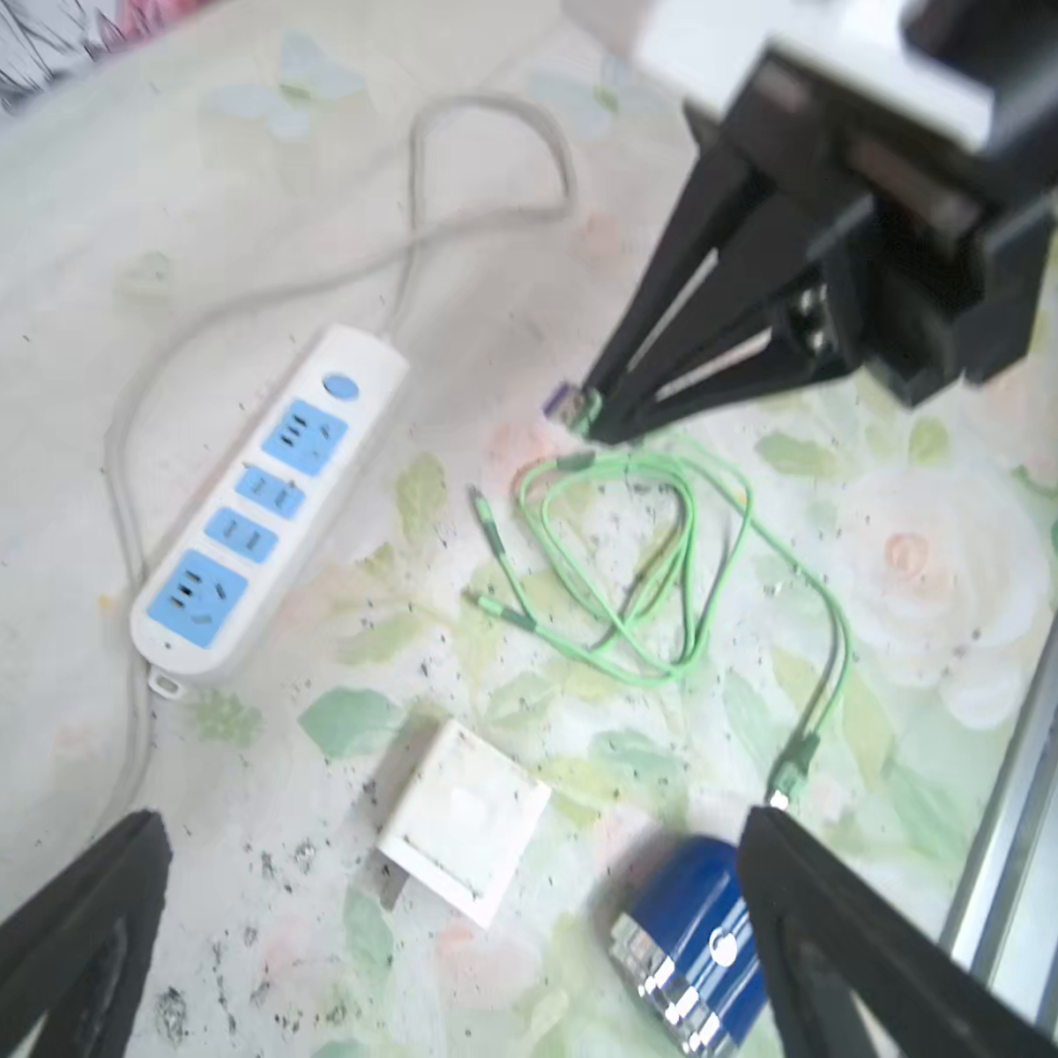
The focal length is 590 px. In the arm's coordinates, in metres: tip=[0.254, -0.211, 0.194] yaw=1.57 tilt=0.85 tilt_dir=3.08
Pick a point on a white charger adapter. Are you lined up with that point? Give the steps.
White charger adapter: at (465, 824)
Going straight down, the gripper lands at: (434, 799)
Offset right in the image ~ 0.012 m
Offset up in the image ~ -0.009 m
Image right, in the arm's axes = (cos(yaw), sin(yaw)) = (cos(1.57), sin(1.57)) = (0.001, 1.000)
Image up, in the arm's axes = (-sin(yaw), cos(yaw)) = (-1.000, 0.001)
Move = offset right * image right + offset up * image up = 0.012 * (0.001, 1.000) + (-0.009) * (-1.000, 0.001) = (0.009, 0.012) m
Target = tip + move = (0.254, -0.211) + (0.009, 0.012) = (0.263, -0.199) m
Length of the move = sqrt(0.009**2 + 0.012**2) = 0.015 m
Lined up (within 0.02 m)? 0.015 < 0.02, so yes
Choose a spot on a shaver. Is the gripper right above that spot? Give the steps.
Shaver: at (685, 935)
Going straight down, the gripper lands at: (434, 799)
Offset right in the image ~ 0.098 m
Offset up in the image ~ -0.046 m
Image right, in the arm's axes = (cos(yaw), sin(yaw)) = (cos(1.57), sin(1.57)) = (0.001, 1.000)
Image up, in the arm's axes = (-sin(yaw), cos(yaw)) = (-1.000, 0.001)
Move = offset right * image right + offset up * image up = 0.098 * (0.001, 1.000) + (-0.046) * (-1.000, 0.001) = (0.046, 0.098) m
Target = tip + move = (0.254, -0.211) + (0.046, 0.098) = (0.300, -0.113) m
Length of the move = sqrt(0.046**2 + 0.098**2) = 0.108 m
Lined up (within 0.02 m)? 0.108 >= 0.02, so no
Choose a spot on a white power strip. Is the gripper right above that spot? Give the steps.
White power strip: at (275, 500)
Going straight down, the gripper lands at: (434, 799)
Offset right in the image ~ -0.081 m
Offset up in the image ~ 0.126 m
Image right, in the arm's axes = (cos(yaw), sin(yaw)) = (cos(1.57), sin(1.57)) = (0.001, 1.000)
Image up, in the arm's axes = (-sin(yaw), cos(yaw)) = (-1.000, 0.001)
Move = offset right * image right + offset up * image up = -0.081 * (0.001, 1.000) + 0.126 * (-1.000, 0.001) = (-0.126, -0.081) m
Target = tip + move = (0.254, -0.211) + (-0.126, -0.081) = (0.128, -0.292) m
Length of the move = sqrt((-0.126)**2 + (-0.081)**2) = 0.150 m
Lined up (within 0.02 m)? 0.150 >= 0.02, so no
